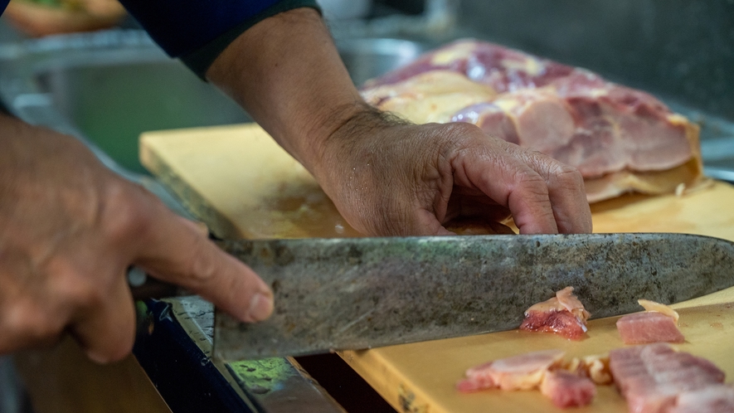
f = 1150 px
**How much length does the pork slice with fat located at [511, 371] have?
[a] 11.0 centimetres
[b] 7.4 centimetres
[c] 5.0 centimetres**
c

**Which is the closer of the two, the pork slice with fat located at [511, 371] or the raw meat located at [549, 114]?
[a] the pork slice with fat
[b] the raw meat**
a

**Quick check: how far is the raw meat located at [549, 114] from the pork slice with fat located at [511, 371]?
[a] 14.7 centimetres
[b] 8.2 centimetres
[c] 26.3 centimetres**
c

